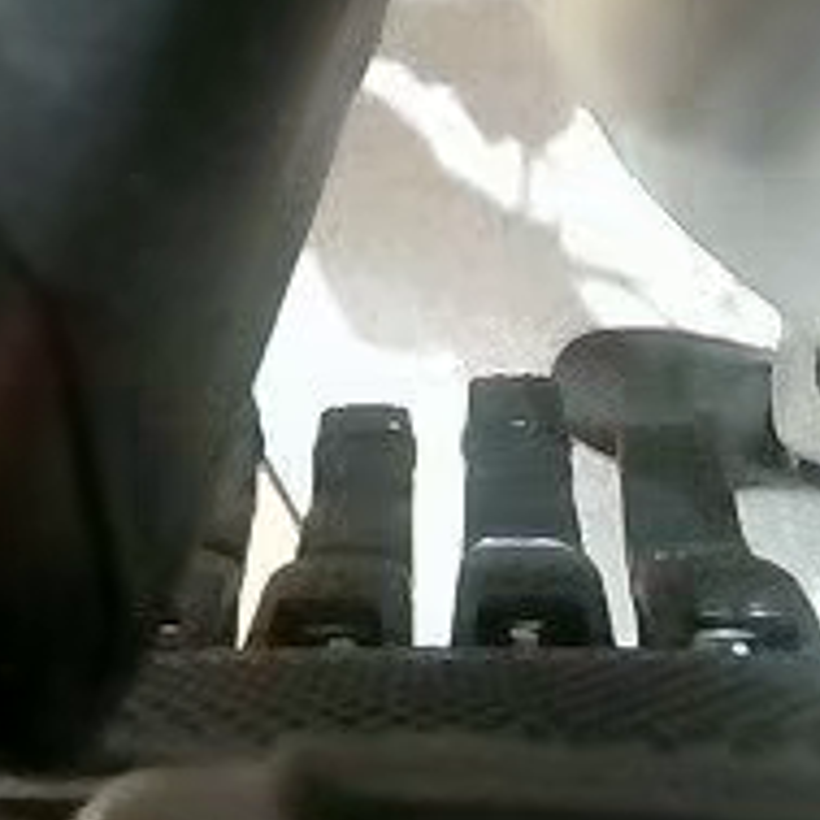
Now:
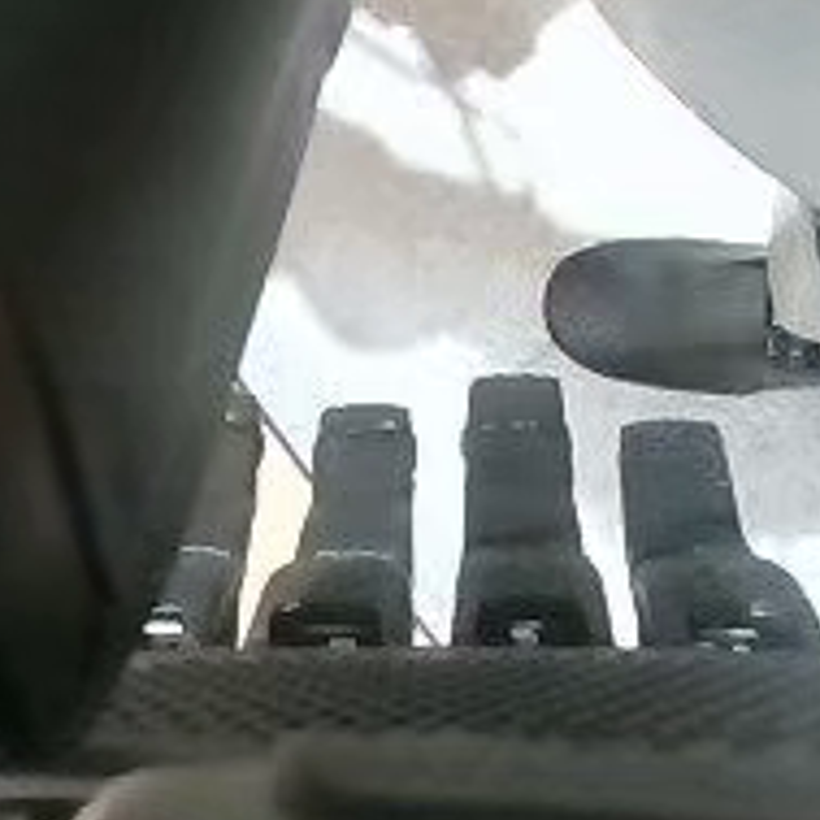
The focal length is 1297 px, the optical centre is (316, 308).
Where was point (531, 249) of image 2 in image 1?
[541, 315]
